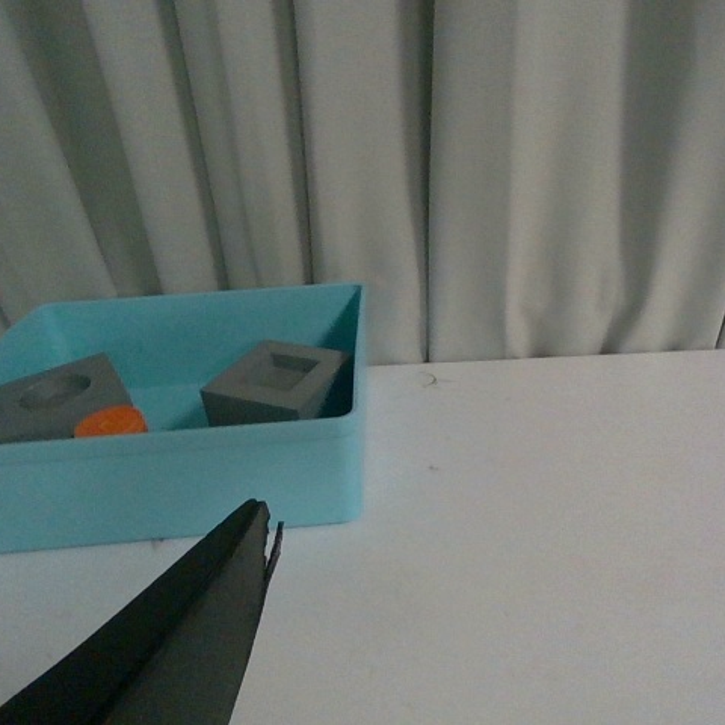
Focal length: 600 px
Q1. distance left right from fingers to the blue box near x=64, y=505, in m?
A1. left 0.271 metres

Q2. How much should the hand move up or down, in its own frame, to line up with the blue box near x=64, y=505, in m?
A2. down 0.221 metres

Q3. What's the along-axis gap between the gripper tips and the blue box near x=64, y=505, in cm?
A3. 23.7 centimetres

